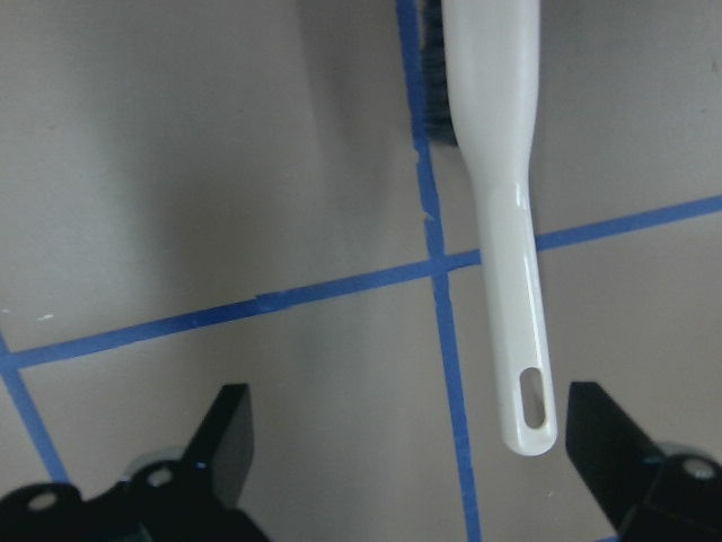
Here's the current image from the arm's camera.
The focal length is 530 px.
[request] Give me the range from the camera to the point at (273, 122). I need it in centimeters. Return JSON.
[reply] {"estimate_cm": 26.0}
[request] Give me the range from the camera to the point at (513, 75). I need it in centimeters. Return JSON.
[reply] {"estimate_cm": 21.6}
[request] Give me the range from the camera to the point at (512, 523). I need it in centimeters. Return JSON.
[reply] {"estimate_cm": 36.9}
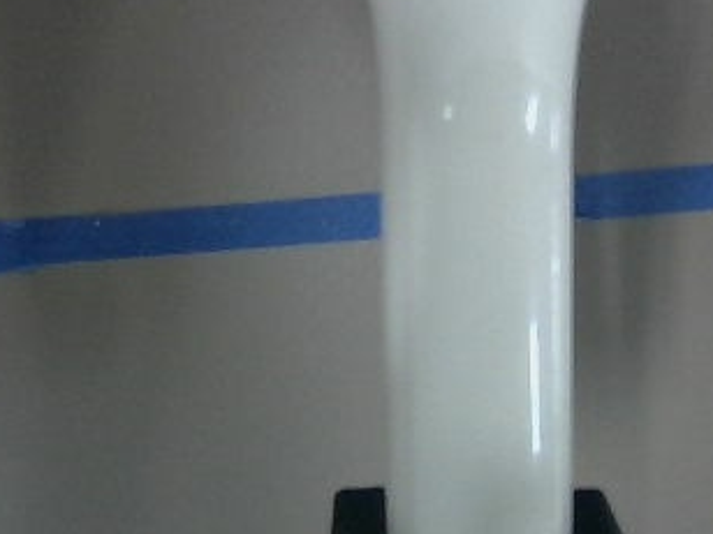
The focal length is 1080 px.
[request] Give me the range from the camera to the point at (292, 190). I need it in centimeters. Return JSON.
[reply] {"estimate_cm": 20.8}
[request] Give me the range from the camera to the point at (197, 276). I need it in centimeters. Return JSON.
[reply] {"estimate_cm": 21.5}
[request] Give me the range from the camera to the point at (670, 507). I need it in centimeters. Return JSON.
[reply] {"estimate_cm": 24.8}
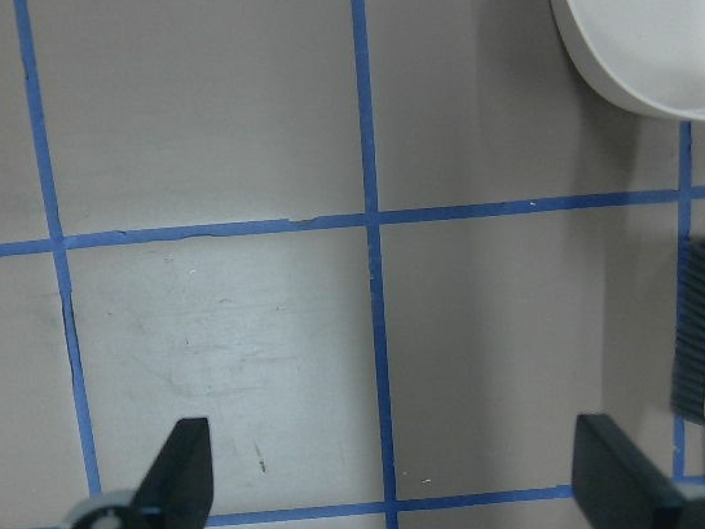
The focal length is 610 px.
[request] Give me the range from the camera to the point at (206, 291). I need it in centimeters. Return JSON.
[reply] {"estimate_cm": 46.5}
[request] Give me the range from the camera to the point at (387, 21). I need it in centimeters. Return JSON.
[reply] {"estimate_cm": 44.3}
[request] Give me the range from the camera to the point at (419, 419). I need it in centimeters. Return JSON.
[reply] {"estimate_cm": 48.4}
